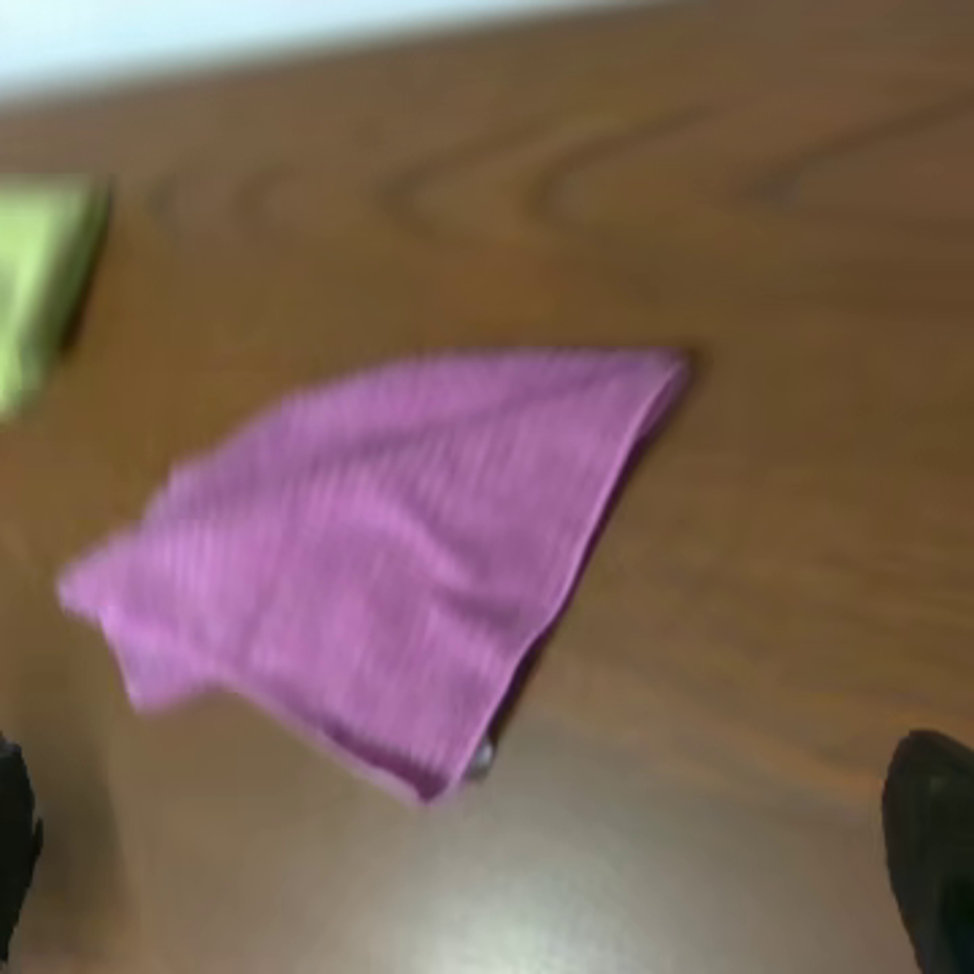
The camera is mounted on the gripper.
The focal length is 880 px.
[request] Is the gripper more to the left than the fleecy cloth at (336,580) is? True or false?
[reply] false
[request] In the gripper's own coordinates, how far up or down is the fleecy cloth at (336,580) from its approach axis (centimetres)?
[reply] down by 15.4 centimetres
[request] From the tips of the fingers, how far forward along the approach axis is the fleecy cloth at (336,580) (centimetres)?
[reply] about 30.5 centimetres
